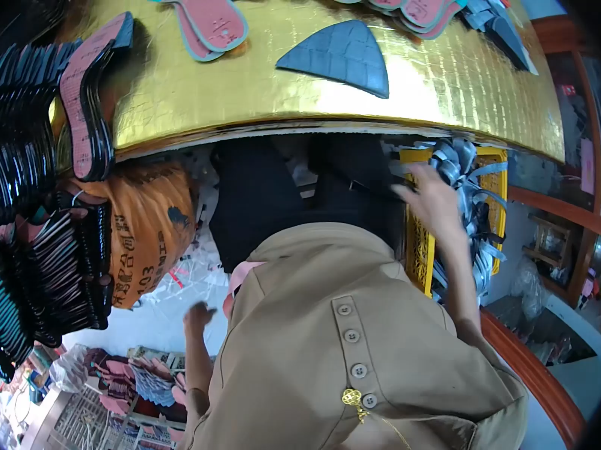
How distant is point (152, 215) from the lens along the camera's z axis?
504 millimetres

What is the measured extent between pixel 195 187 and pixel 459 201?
3.274 ft

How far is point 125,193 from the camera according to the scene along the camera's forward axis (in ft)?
1.39

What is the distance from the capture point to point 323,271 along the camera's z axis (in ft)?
0.85

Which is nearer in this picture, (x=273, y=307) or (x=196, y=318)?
(x=273, y=307)

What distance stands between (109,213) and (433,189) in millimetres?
615

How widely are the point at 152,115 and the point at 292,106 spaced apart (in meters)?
0.17

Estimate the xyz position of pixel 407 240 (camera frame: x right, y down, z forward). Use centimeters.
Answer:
(29.3, 4.2, 58.8)

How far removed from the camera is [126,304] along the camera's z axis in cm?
48.1

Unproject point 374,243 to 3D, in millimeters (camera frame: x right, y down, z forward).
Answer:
(118, 29, 358)

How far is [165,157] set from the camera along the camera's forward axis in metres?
0.89

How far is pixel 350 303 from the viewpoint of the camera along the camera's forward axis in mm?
191

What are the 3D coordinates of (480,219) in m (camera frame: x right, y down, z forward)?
(0.532, -0.019, 0.531)

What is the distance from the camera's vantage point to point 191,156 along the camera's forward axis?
35.79 inches

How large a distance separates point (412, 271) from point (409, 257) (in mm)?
42

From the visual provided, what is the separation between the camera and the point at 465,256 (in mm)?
275

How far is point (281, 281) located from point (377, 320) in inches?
4.97

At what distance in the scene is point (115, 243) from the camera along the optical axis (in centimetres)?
41.1

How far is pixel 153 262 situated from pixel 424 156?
0.70 m
